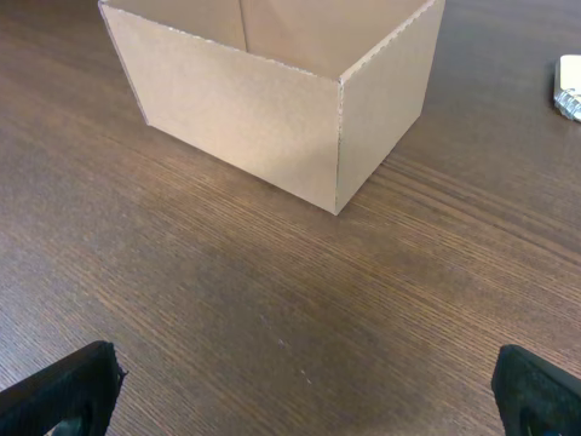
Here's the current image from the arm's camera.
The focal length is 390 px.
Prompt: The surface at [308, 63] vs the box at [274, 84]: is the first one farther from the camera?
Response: Yes.

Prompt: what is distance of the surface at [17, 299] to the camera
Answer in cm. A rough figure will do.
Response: 25 centimetres.

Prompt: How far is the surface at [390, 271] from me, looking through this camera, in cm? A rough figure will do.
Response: 24 centimetres.

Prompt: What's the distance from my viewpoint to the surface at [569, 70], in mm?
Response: 328 millimetres.

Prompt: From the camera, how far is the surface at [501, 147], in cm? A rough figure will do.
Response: 30 centimetres.

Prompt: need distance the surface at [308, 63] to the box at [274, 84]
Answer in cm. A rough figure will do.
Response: 17 centimetres.

